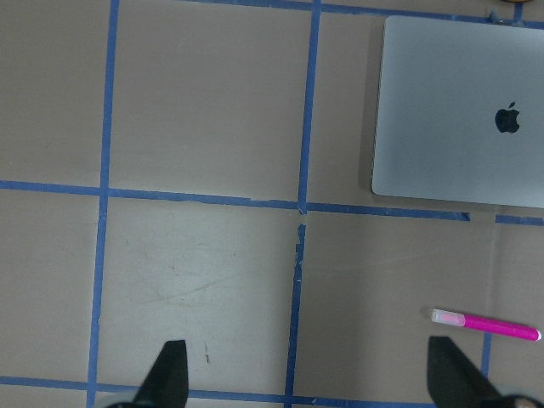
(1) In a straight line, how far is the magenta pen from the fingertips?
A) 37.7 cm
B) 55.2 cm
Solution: A)
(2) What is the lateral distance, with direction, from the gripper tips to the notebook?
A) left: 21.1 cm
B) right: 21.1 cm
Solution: B)
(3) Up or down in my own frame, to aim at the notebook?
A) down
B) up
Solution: B)
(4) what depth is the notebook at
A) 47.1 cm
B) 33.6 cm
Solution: A)
